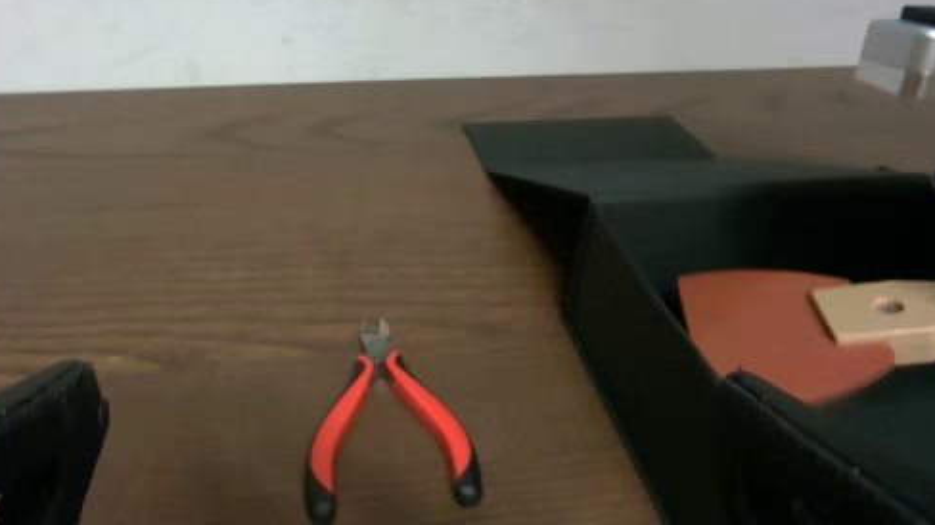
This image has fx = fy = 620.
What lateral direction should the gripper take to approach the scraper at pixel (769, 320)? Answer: right
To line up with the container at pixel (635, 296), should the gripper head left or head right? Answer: right
